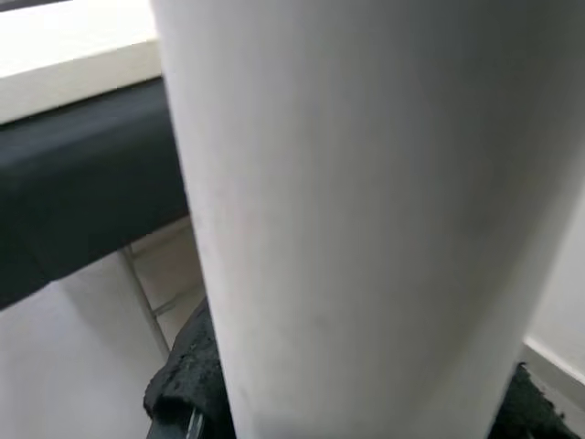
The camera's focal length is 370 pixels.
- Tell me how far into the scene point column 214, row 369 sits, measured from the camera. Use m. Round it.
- 0.06 m
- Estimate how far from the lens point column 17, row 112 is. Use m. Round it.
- 0.27 m
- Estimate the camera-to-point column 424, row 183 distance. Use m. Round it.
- 0.04 m
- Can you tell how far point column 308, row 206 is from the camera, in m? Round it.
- 0.04 m
